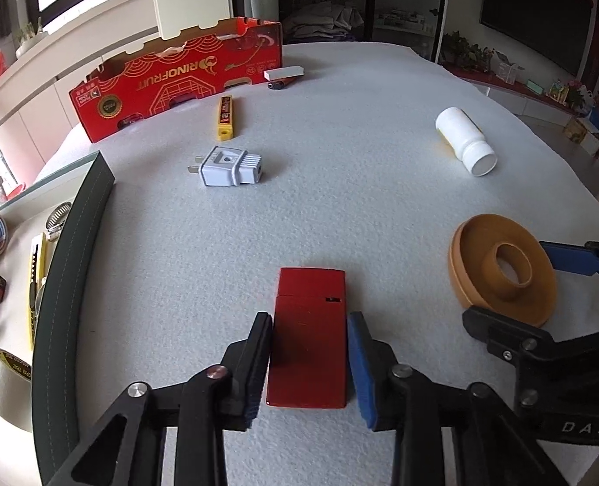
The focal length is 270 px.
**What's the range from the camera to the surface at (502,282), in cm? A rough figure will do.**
About 12 centimeters.

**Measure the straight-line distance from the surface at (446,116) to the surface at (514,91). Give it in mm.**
About 2125 millimeters.

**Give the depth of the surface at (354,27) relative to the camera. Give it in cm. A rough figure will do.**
About 88 centimeters.

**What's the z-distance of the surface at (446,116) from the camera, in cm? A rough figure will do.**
About 20 centimeters.

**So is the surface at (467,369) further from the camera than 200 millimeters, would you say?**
No.

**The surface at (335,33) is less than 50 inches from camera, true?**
Yes.

